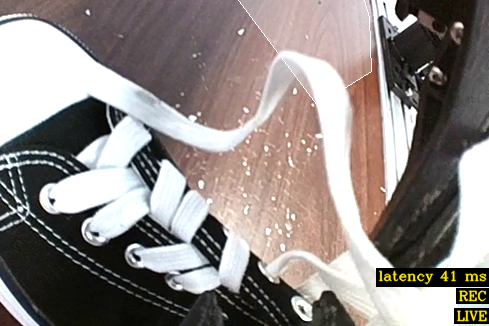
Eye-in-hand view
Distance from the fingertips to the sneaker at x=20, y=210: 8.2 centimeters.
